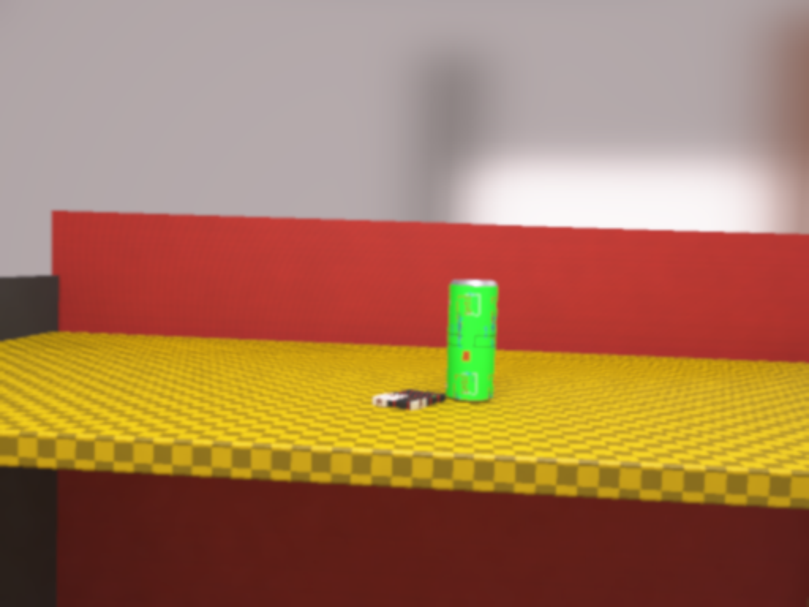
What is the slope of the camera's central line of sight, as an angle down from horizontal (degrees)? about 4 degrees
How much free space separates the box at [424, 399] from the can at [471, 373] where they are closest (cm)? about 0.5 cm
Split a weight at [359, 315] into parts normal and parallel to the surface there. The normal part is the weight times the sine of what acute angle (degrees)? about 0 degrees
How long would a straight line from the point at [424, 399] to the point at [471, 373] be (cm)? about 6.2 cm
